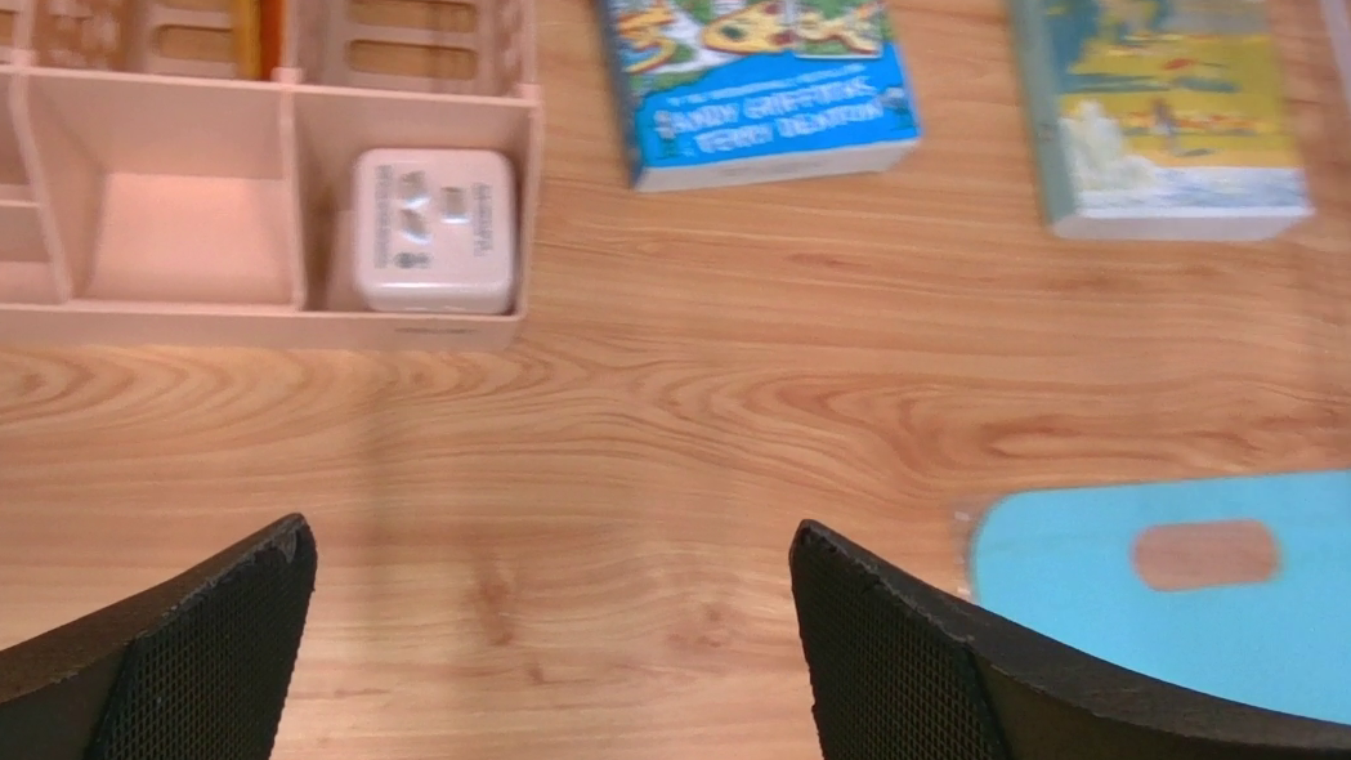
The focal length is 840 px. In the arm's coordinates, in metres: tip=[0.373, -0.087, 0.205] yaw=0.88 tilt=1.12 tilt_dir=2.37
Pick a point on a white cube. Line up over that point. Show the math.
White cube: at (435, 229)
Spot straight below the gripper: (471, 593)
Error right in the image: about -0.022 m
Error up in the image: about 0.123 m
Image right, in the arm's axes = (cos(yaw), sin(yaw)) = (cos(0.88), sin(0.88)) = (0.637, 0.771)
Image up, in the arm's axes = (-sin(yaw), cos(yaw)) = (-0.771, 0.637)
Move = error right * image right + error up * image up = -0.022 * (0.637, 0.771) + 0.123 * (-0.771, 0.637) = (-0.109, 0.061) m
Goal = tip + move = (0.373, -0.087) + (-0.109, 0.061) = (0.264, -0.026) m
Length of the move = sqrt((-0.109)^2 + 0.061^2) = 0.125 m
Lined up before the move (within 0.02 m)? 0.125 >= 0.02, so no
